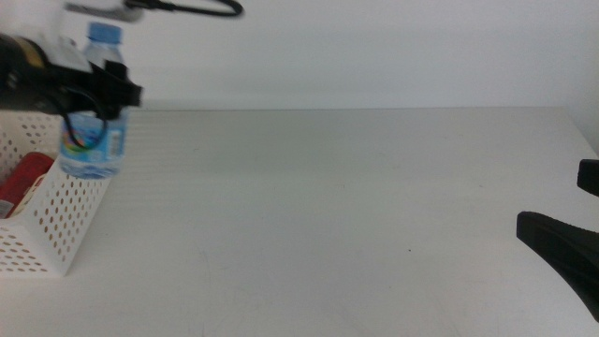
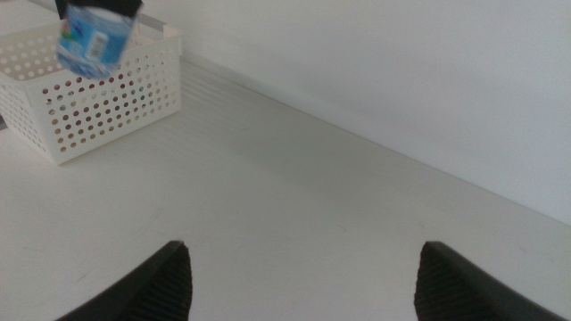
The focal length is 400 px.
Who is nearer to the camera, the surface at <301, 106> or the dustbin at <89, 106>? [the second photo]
dustbin at <89, 106>
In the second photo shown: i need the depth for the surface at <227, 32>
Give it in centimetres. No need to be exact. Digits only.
79
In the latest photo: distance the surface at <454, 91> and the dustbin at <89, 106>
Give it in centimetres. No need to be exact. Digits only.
51
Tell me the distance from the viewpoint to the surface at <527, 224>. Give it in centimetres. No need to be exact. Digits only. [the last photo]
55
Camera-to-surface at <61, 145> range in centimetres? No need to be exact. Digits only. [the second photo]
57
